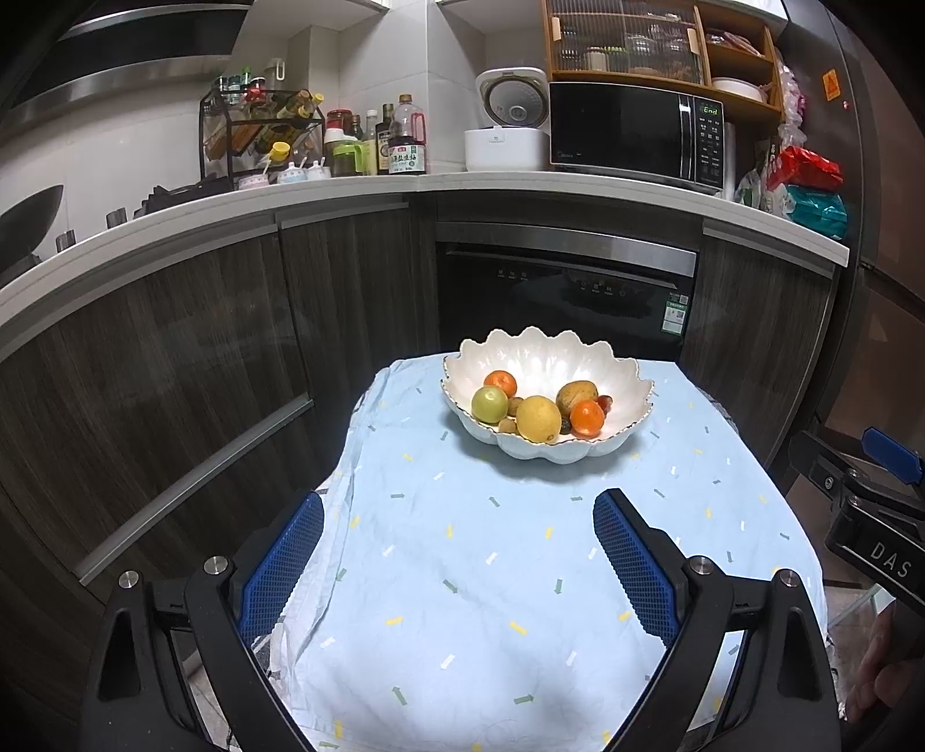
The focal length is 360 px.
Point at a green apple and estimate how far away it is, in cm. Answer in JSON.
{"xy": [489, 402], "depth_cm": 44.4}
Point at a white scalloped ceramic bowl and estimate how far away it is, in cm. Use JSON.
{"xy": [546, 371], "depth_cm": 55.5}
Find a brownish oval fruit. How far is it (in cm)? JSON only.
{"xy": [576, 395], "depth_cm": 45.9}
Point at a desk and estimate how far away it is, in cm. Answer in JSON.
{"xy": [491, 578], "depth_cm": 27.9}
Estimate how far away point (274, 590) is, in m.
0.07
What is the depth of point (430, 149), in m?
0.81
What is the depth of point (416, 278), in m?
0.85
